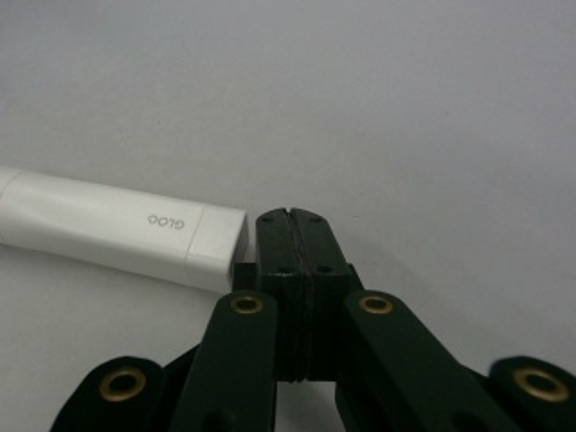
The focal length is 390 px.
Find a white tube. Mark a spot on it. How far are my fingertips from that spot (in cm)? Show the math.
Where the fingertips would meet: pixel (285, 238), depth ≈ 11.2 cm
White tube: pixel (94, 225), depth ≈ 10.9 cm
Ahead = object depth − fingertip depth = 10.9 − 11.2 = -0.3 cm
Right of the fingertips ≈ -5.3 cm
Down from the fingertips ≈ -0.4 cm
Straight-line distance = √(ahead² + right² + down²) = √((-0.3)² + (-5.3)² + (-0.4)²) = 5.3 cm
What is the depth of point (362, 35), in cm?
17.9
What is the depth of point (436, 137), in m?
0.14
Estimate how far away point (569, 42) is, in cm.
16.4
